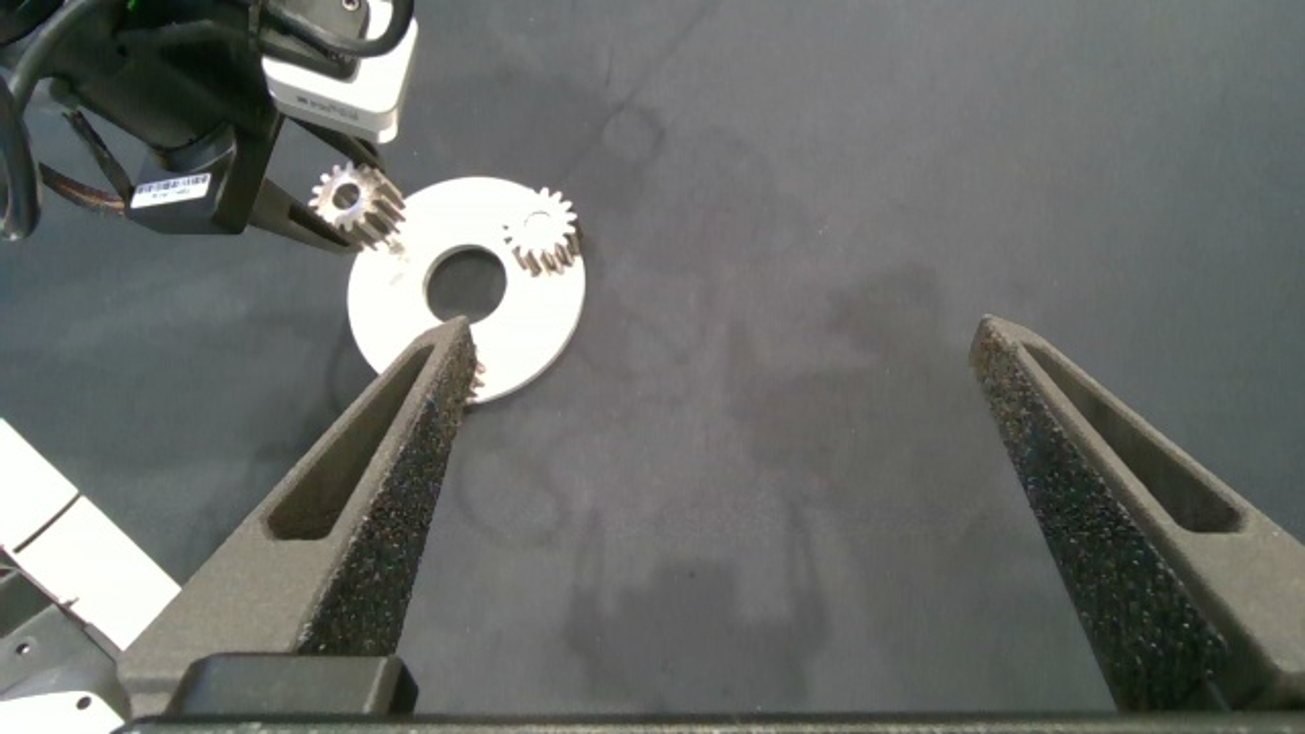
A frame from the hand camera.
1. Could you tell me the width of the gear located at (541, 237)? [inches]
1.7 inches
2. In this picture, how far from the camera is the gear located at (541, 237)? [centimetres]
37.0 centimetres
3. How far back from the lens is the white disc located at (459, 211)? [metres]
0.396 metres
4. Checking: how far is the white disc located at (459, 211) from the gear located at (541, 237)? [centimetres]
6.4 centimetres
